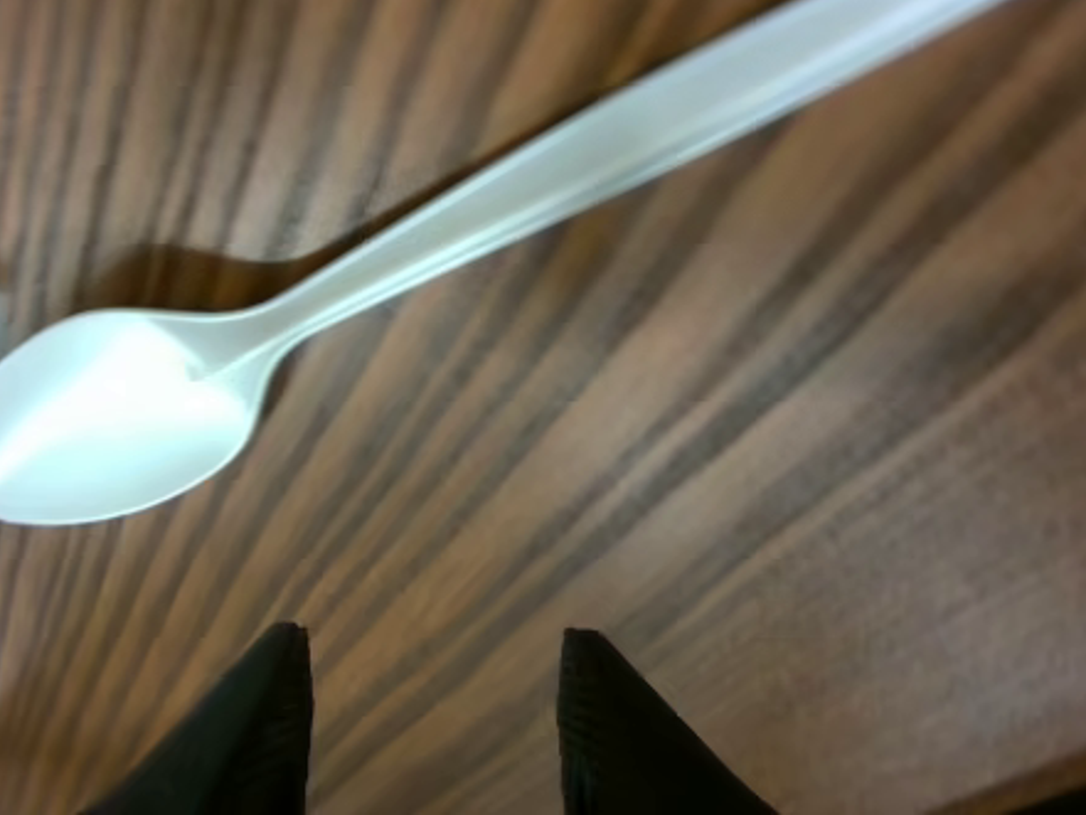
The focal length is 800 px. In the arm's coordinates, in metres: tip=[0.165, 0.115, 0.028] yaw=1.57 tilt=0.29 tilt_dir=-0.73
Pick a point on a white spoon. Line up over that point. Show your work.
White spoon: at (109, 412)
Where the gripper would land: (485, 434)
Error right in the picture ≈ -0.058 m
Error up in the picture ≈ 0.004 m
Picture right, in the arm's axes = (cos(yaw), sin(yaw)) = (cos(1.57), sin(1.57)) = (0.001, 1.000)
Picture up, in the arm's axes = (-sin(yaw), cos(yaw)) = (-1.000, 0.001)
Move = error right * picture right + error up * picture up = -0.058 * (0.001, 1.000) + 0.004 * (-1.000, 0.001) = (-0.004, -0.058) m
Goal = tip + move = (0.165, 0.115) + (-0.004, -0.058) = (0.161, 0.057) m
Length of the move = sqrt((-0.004)^2 + (-0.058)^2) = 0.058 m
Lined up before moving (within 0.02 m)? 0.058 >= 0.02, so no
